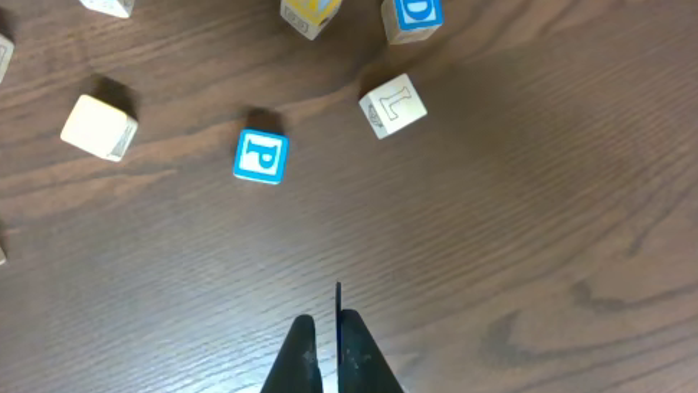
camera-to-spot at (52, 220) distance = 29.2 centimetres.
the spot at (491, 278) to the spot at (225, 382) dist = 20.2 centimetres.
the spot at (324, 340) camera depth = 32.6 centimetres.
the spot at (225, 382) z-depth = 31.2 centimetres.
further back: the spot at (69, 183) or the spot at (491, 278) = The spot at (491, 278).
camera range to the spot at (599, 281) = 36.8 centimetres.
the spot at (298, 156) camera range = 32.5 centimetres.
dist the spot at (69, 183) to the spot at (298, 156) = 15.3 centimetres.
